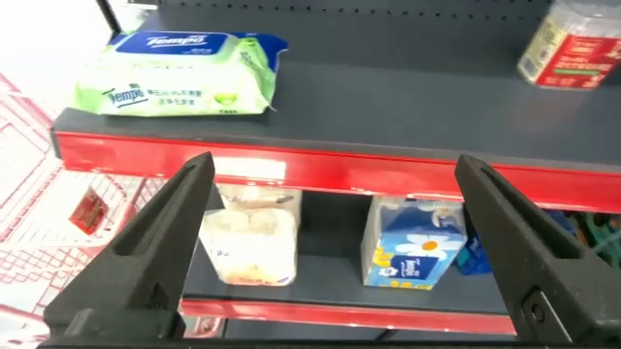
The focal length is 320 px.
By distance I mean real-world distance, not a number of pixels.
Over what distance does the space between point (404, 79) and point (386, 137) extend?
10.8 cm

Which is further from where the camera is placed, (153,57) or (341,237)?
(341,237)

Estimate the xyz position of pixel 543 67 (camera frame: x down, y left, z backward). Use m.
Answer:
(-0.121, -0.266, -0.355)

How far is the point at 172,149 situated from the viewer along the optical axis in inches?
11.78

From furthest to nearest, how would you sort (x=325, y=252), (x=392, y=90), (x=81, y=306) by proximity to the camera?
(x=325, y=252)
(x=392, y=90)
(x=81, y=306)

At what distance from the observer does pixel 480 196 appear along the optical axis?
10.9cm

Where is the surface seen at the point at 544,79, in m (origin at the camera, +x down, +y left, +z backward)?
(-0.110, -0.272, -0.362)

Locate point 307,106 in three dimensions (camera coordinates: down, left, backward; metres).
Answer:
(-0.071, 0.002, -0.332)

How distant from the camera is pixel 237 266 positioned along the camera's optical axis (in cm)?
56.9

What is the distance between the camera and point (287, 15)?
48.9cm

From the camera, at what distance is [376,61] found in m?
0.40

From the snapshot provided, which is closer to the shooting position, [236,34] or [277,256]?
[236,34]

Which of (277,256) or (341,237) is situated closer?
(277,256)

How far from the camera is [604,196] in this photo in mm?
293

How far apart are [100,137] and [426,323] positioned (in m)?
0.63

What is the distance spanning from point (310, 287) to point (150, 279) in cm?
59.1

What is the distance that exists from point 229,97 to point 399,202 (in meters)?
0.33

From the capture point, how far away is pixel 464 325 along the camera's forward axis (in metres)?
0.62

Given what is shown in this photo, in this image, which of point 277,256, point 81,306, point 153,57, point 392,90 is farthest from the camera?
point 277,256

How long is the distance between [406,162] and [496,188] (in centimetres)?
18.5

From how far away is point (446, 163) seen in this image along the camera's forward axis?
289 mm

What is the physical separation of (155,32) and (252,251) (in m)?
0.35

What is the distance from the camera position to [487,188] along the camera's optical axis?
0.10m
